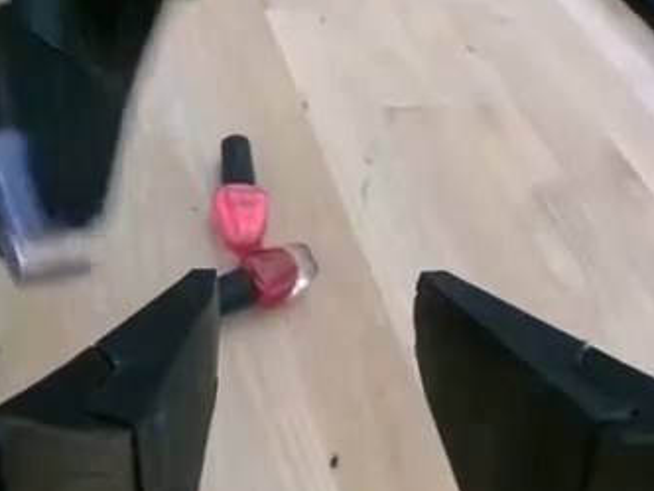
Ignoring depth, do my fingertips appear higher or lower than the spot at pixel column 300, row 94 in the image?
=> Lower
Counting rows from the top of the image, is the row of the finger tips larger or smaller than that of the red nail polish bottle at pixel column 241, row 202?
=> Larger
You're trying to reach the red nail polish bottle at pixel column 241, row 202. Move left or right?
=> Left
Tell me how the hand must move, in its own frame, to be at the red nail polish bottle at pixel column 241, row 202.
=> Left: 0.015 meters; down: 0.053 meters; forward: 0.171 meters
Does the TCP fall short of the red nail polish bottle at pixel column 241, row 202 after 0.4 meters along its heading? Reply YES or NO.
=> NO
